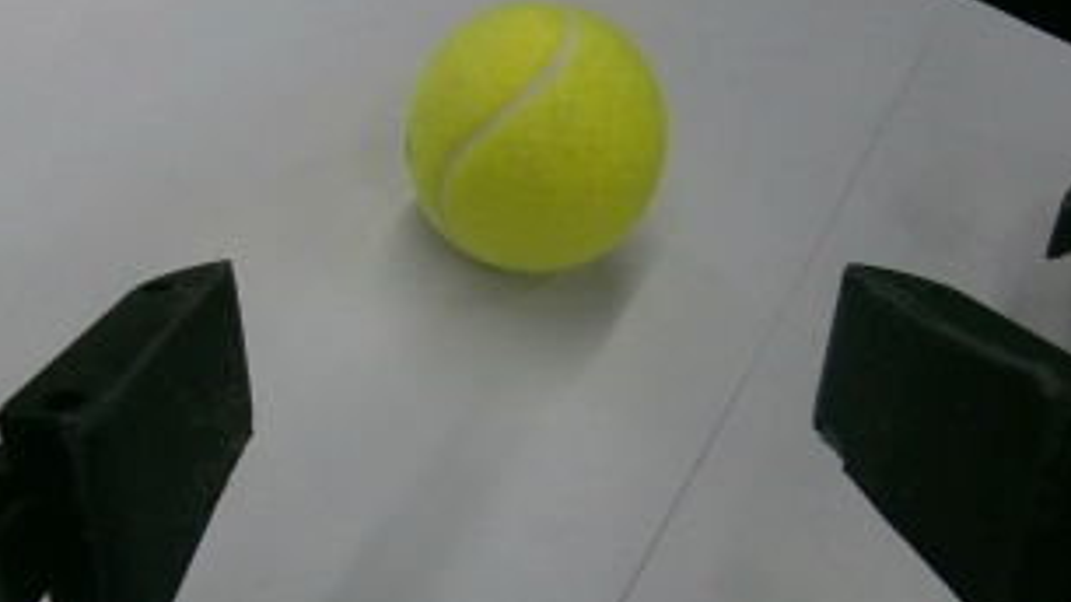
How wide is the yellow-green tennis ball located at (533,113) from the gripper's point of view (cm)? 6.2 cm
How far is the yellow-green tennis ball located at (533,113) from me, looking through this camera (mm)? 169 mm
